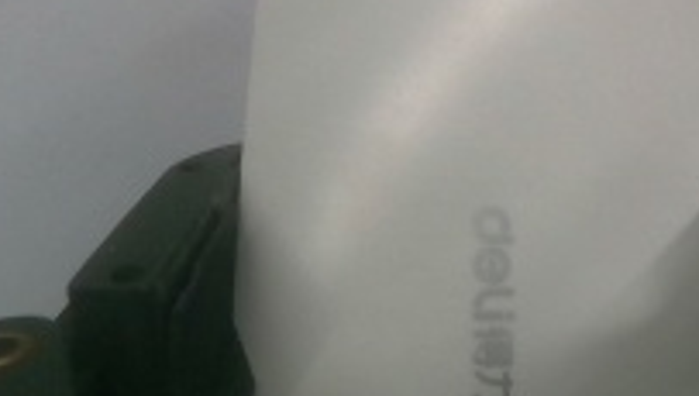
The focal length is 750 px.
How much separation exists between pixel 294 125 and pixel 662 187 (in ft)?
0.14

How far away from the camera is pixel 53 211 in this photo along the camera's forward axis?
0.20 m

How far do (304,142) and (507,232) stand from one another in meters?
0.03

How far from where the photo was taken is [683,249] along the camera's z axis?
0.08 m

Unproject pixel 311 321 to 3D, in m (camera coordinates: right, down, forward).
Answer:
(-0.004, 0.014, 0.085)

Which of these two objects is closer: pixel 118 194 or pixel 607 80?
pixel 607 80

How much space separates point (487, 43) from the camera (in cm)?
8.8

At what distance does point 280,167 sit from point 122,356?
2.8 centimetres

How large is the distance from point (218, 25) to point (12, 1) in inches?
2.47

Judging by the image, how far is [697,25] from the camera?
88mm

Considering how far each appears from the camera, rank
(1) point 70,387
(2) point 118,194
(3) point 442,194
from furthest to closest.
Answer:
1. (2) point 118,194
2. (3) point 442,194
3. (1) point 70,387

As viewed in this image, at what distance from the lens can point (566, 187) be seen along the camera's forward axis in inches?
3.35

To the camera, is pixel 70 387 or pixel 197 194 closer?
pixel 70 387

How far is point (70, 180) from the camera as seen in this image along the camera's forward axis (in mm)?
199

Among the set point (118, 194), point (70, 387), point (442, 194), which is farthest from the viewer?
point (118, 194)

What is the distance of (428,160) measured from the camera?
0.09m

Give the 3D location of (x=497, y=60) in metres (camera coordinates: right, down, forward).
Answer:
(0.018, -0.016, 0.087)

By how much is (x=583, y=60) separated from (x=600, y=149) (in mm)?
11

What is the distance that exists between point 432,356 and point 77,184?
141 millimetres

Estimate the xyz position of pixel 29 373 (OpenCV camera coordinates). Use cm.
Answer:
(-2.7, 1.5, 6.6)

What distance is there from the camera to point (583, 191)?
0.279 feet

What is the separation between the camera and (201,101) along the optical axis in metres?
0.21
